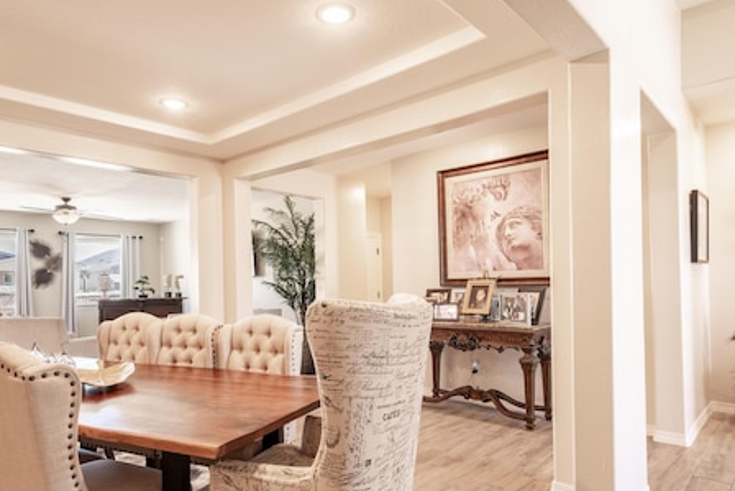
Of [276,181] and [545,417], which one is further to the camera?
[276,181]

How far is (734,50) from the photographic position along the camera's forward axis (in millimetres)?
3215

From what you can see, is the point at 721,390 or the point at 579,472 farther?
the point at 721,390

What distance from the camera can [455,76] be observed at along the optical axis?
9.98 feet

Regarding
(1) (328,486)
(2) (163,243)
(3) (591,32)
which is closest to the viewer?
(1) (328,486)

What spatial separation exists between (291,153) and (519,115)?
1.92m

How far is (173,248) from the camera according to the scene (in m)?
10.2

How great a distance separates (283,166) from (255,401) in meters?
2.73

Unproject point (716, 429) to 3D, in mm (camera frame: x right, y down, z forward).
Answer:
(2630, 1395, 3626)

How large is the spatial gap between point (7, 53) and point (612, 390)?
362cm

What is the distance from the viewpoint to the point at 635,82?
2.55 m

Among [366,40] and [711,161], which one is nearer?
[366,40]

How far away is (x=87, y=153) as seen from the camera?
3.90 m

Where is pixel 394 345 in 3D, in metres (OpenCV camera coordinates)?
(0.08, 0.30, 1.41)

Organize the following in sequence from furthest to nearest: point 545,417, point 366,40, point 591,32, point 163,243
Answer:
1. point 163,243
2. point 545,417
3. point 366,40
4. point 591,32

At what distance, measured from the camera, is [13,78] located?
3.10m

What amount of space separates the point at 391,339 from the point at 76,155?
3.54 m

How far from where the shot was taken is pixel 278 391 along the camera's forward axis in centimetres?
215

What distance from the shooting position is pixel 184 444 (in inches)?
56.7

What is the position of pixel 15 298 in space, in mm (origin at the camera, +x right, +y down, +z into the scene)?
(-6219, 941, 8393)

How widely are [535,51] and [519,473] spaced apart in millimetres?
2437

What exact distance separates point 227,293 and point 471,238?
244 cm

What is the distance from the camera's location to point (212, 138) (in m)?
4.33
